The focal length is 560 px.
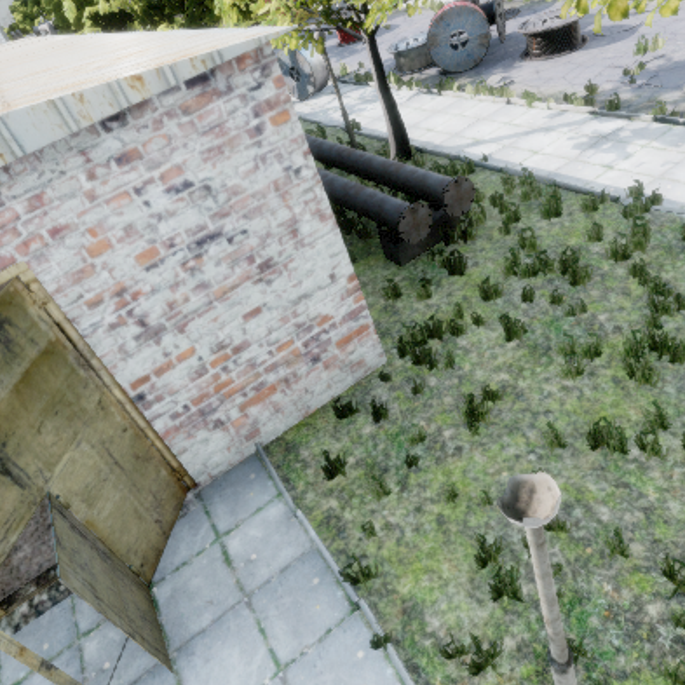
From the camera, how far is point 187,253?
261 inches

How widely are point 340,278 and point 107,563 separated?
14.8ft

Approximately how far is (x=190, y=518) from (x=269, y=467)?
1.29 meters

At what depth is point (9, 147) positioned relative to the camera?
5.09m

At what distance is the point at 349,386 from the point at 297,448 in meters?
1.32

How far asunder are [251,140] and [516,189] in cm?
674

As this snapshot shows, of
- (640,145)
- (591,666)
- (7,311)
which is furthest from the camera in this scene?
(640,145)

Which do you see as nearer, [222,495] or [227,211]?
[227,211]

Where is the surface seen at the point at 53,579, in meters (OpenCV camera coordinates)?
(-3.93, 3.20, 7.71)

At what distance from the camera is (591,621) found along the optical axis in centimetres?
540

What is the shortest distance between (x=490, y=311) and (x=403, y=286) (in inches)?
75.2

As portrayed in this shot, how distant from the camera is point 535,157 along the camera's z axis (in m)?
12.6

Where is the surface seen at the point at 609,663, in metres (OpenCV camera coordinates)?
(2.39, 2.86, 5.12)

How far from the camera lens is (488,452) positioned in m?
7.16

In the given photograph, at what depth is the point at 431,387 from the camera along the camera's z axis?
8.31m

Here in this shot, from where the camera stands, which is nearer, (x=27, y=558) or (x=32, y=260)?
(x=32, y=260)

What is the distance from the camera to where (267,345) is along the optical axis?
7768mm

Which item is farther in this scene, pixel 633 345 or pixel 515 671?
pixel 633 345

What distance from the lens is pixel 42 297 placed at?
19.8ft

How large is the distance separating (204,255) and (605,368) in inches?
216

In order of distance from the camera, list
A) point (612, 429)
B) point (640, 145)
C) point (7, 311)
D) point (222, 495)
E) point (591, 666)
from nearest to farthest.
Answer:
point (591, 666) < point (7, 311) < point (612, 429) < point (222, 495) < point (640, 145)

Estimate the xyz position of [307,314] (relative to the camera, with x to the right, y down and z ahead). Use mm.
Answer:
(-491, -409, 7877)

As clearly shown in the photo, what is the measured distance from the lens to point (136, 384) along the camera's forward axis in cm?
704
